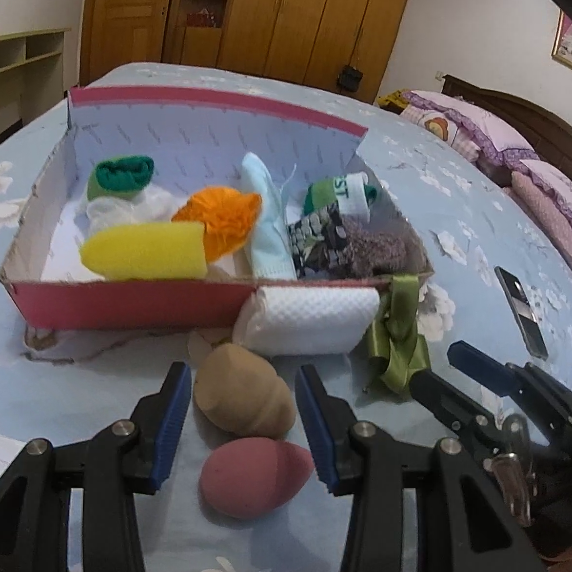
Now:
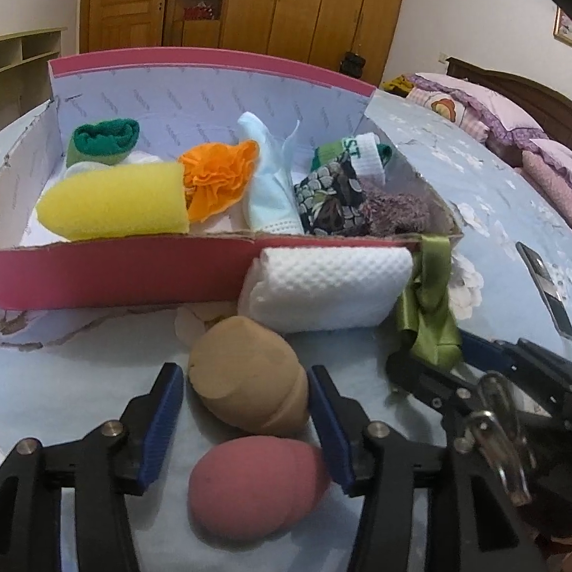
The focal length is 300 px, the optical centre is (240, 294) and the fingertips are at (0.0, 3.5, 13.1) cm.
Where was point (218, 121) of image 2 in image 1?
[223, 155]
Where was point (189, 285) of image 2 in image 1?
[200, 314]
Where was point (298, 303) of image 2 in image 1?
[287, 330]
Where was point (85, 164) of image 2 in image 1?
[106, 200]
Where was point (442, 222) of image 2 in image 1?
[416, 259]
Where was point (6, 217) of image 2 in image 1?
[35, 245]
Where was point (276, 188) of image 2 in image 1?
[274, 236]
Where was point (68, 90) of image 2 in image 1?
[85, 119]
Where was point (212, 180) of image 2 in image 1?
[223, 229]
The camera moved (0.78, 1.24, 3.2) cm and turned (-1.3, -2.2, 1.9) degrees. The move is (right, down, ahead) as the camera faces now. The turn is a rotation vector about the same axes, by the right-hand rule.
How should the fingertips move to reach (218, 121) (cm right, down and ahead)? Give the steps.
Same point in image 1: (223, 155)
Lens distortion: too large to triangulate
Depth by eye ~ 22.4 cm
Right of the camera ~ -1.9 cm
Down from the camera ~ -14.8 cm
Offset = (right, down, depth) - fingertips = (-1.9, -14.8, 22.4) - (0.0, 3.5, 13.1) = (-1.9, -18.3, 9.3) cm
Is that point where the fingertips would close? no
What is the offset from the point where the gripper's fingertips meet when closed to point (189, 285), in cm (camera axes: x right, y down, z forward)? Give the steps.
Same point in image 1: (200, 314)
Lens distortion: small
Corrected for the turn = (200, 314) rotated by (1.3, 2.2, -1.9) degrees = (212, 308)
Parallax in x = 212 - 189 = 23 px
Pixels from centre = 212 - 240 = -28 px
Depth = (focal length * move right - pixels from centre * move ahead) / parallax = (300 * 0.78 - (-28) * 3.2) / 23 = (234 - (-89.6)) / 23 = 323.6 / 23 = 14.1 cm
Right of the camera = (x - centre x) * depth / focal length = (189 - 240) * 14.1 / 300 = -2.4 cm
Down from the camera = (y - centre y) * depth / focal length = (285 - 294) * 14.1 / 300 = -0.4 cm
Offset = (right, down, depth) - fingertips = (-2.4, -0.4, 14.1) - (0.0, 3.5, 13.1) = (-2.4, -3.9, 1.0) cm
Is that point where the fingertips would close? no
